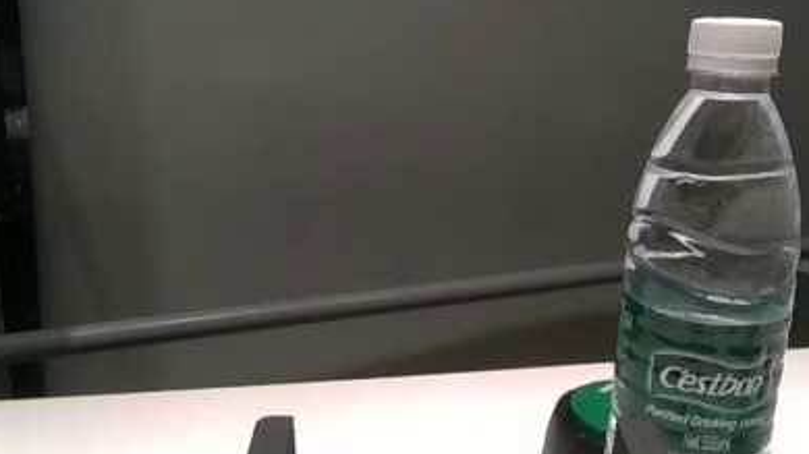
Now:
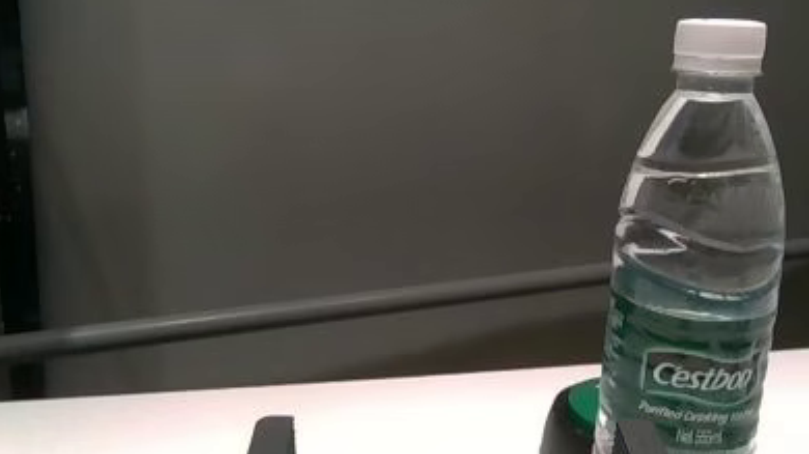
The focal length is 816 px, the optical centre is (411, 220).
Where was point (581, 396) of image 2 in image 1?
[585, 400]
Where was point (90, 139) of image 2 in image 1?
[90, 138]
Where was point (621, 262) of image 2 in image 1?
[632, 264]
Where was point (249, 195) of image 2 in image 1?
[250, 195]
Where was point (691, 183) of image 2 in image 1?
[706, 185]
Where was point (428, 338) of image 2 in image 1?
[429, 338]
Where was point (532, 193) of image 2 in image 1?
[533, 193]
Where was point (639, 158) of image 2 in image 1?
[653, 158]
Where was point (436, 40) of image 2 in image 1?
[438, 39]
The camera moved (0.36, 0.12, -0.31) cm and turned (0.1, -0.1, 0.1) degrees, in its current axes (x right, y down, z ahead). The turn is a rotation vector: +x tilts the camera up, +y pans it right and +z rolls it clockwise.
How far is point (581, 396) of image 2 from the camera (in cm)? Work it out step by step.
In image 1: (585, 400)
Lens distortion: small
Without the rotation = (585, 400) rotated by (-0.1, 0.1, -0.1) degrees = (587, 401)
Disparity in x = 587 - 581 = 6 px, too small to triangulate
Estimated depth ≈ 42.3 cm
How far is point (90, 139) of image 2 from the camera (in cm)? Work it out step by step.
In image 1: (90, 138)
Lens distortion: small
Without the rotation = (90, 138) rotated by (-0.1, 0.1, -0.1) degrees = (92, 140)
Disparity in x = 92 - 90 = 2 px, too small to triangulate
Estimated depth ≈ 83.8 cm
